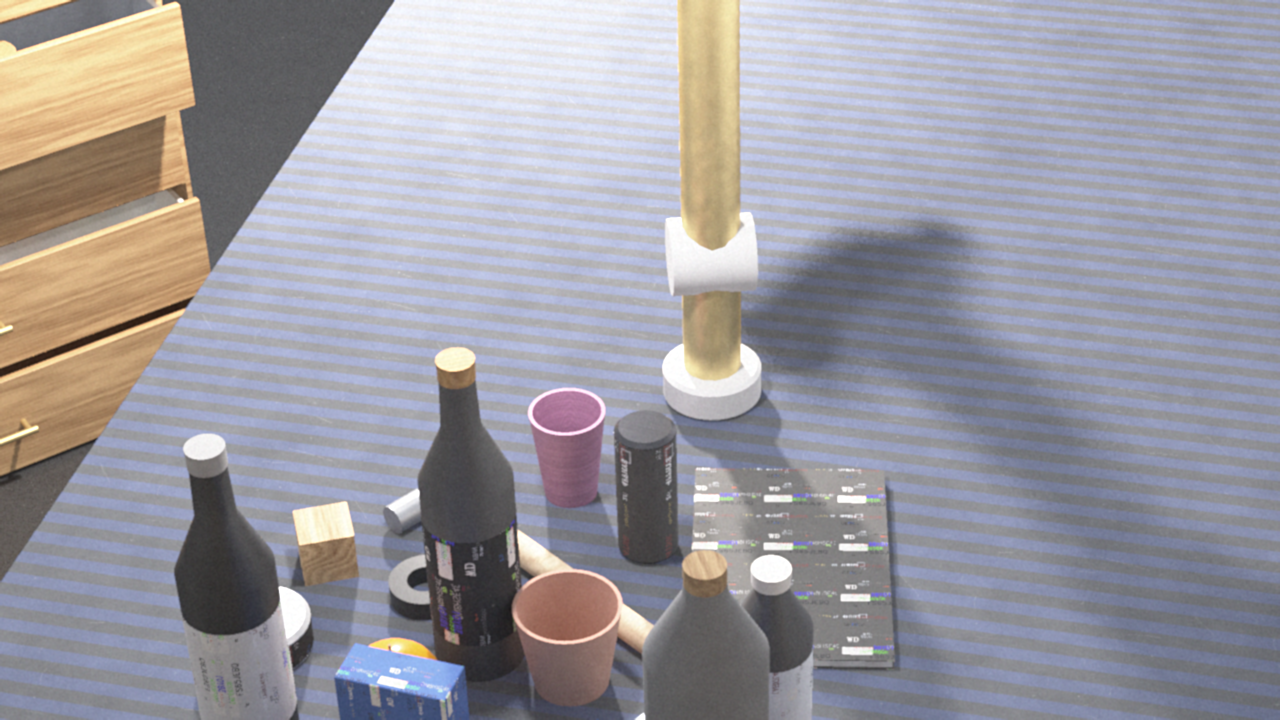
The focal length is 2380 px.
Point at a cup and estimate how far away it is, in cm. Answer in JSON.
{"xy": [568, 619], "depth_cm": 196.1}
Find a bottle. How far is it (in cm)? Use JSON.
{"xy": [231, 601], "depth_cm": 177.0}
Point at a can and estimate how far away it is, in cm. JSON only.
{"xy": [646, 486], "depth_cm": 201.3}
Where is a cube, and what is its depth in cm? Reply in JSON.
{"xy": [326, 543], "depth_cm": 203.5}
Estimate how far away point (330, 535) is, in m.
2.039
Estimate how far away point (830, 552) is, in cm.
206.0
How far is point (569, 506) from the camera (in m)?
2.132
